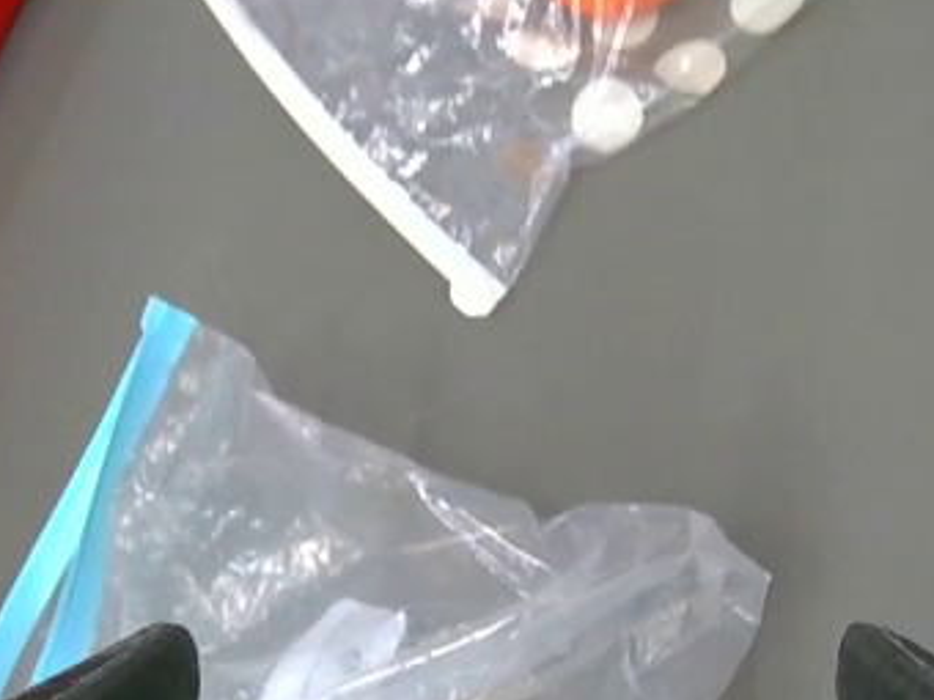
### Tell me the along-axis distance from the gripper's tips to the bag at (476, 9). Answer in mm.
370 mm

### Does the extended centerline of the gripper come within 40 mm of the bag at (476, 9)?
no

